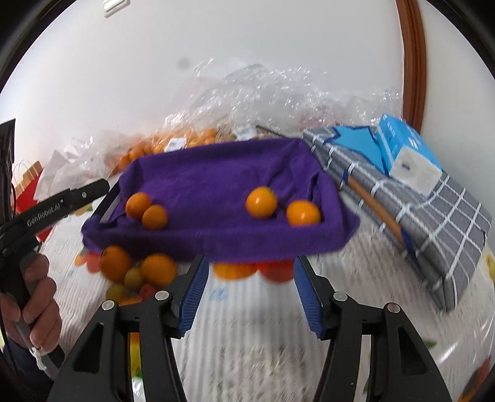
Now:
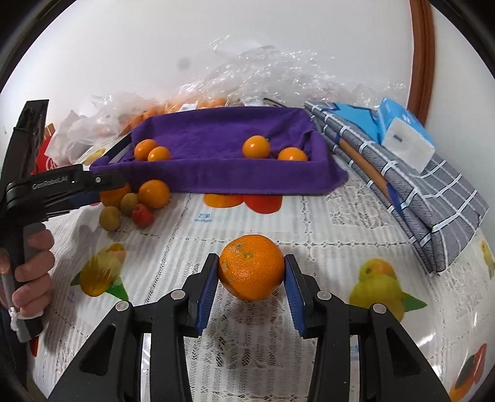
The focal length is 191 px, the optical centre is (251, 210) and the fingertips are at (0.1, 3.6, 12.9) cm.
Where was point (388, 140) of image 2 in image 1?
[396, 170]
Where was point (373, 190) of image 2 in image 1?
[386, 234]
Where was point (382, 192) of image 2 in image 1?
[396, 236]
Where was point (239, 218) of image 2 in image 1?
[256, 292]
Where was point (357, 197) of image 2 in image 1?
[371, 246]
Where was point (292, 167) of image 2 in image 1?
[307, 232]
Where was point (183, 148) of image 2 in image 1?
[178, 200]
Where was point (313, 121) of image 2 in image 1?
[315, 153]
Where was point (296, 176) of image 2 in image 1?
[311, 239]
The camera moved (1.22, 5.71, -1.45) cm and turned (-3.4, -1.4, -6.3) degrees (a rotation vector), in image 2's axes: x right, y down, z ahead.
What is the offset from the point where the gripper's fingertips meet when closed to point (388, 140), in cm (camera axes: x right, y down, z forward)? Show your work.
Match in image 1: (396, 170)
Lens distortion: too large to triangulate
Depth ≈ 21.2 cm
Right of the camera ≈ 20.2 cm
Down from the camera ≈ -10.2 cm
Offset = (right, down, depth) - fingertips = (20.2, -10.2, 21.2) - (0.1, 3.6, 12.9) = (20.1, -13.8, 8.3) cm
Between the fingers? no
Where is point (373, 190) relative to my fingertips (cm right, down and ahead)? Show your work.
Match in image 1: (386, 234)
Lens distortion: too large to triangulate
Depth ≈ 18.8 cm
Right of the camera ≈ 14.2 cm
Down from the camera ≈ -2.3 cm
Offset = (right, down, depth) - fingertips = (14.2, -2.3, 18.8) - (0.1, 3.6, 12.9) = (14.1, -5.9, 5.9) cm
Between the fingers? no
